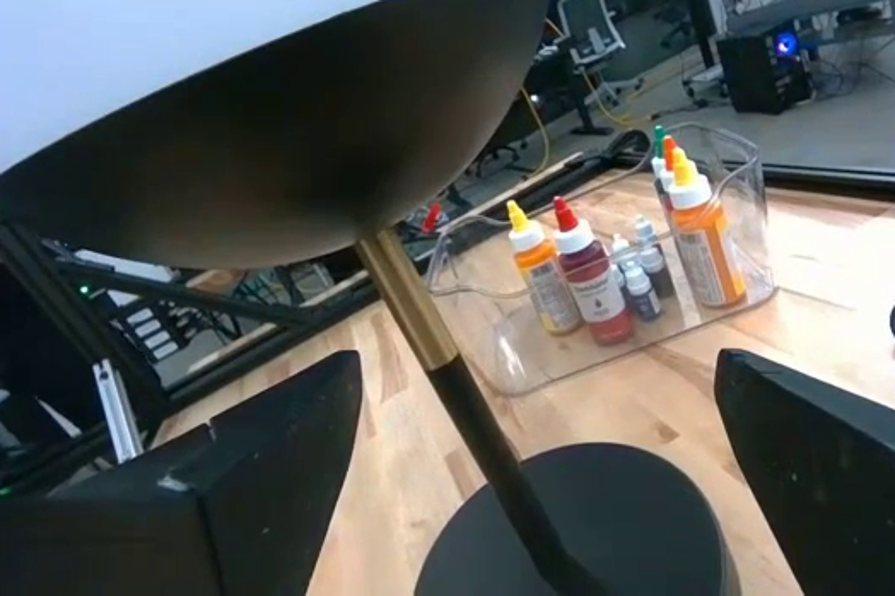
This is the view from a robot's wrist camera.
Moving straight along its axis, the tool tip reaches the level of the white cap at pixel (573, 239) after 0.30 m.
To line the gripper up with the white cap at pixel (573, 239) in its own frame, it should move 0.04 m to the right and 0.06 m down.
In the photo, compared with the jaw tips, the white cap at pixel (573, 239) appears higher.
